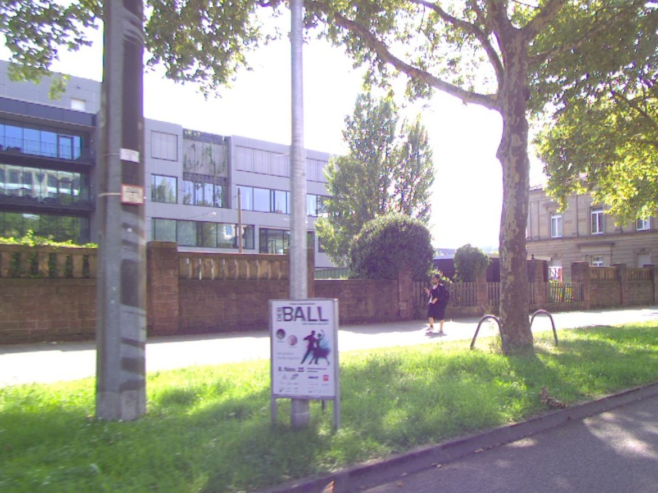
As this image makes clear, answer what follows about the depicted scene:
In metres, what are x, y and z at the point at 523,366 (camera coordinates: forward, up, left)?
(7.99, -1.70, -2.87)

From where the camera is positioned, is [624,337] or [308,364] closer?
[308,364]

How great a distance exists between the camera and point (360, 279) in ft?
65.4

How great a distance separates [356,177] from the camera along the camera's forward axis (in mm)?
38006

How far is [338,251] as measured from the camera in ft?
123

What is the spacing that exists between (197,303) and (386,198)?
2168 centimetres

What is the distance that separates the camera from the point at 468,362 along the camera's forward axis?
845 cm

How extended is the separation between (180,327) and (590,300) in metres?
23.2

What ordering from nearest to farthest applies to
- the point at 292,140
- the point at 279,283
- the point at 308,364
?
the point at 292,140
the point at 308,364
the point at 279,283

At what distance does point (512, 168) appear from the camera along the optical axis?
1101cm

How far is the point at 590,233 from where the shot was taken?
44.2 m

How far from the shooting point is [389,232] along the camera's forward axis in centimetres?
2077

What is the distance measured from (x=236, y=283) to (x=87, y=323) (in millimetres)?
4215

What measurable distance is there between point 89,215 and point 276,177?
18.3 meters

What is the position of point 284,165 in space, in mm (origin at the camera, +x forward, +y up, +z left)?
(59359, 8135, 4644)

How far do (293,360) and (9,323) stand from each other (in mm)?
7848

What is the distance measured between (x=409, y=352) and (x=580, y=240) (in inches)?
1582

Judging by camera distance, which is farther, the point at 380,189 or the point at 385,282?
the point at 380,189

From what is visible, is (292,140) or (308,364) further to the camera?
(308,364)

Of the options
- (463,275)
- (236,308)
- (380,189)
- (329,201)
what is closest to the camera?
(236,308)

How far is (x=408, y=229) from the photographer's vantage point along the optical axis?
2124 centimetres

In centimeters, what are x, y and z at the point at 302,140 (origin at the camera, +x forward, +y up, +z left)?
(543, 98, 25)

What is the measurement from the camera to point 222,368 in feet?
28.9
